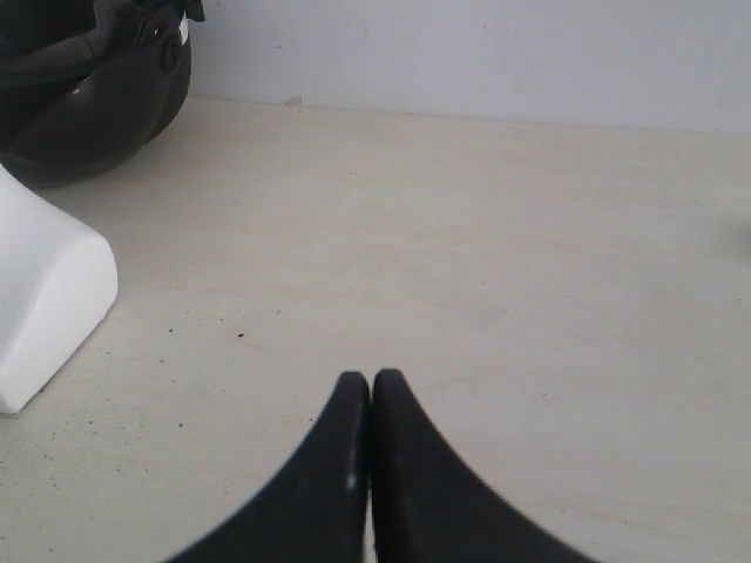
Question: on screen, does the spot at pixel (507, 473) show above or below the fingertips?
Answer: below

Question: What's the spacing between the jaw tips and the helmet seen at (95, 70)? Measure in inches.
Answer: 15.9 in

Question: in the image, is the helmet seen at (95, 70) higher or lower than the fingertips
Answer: higher

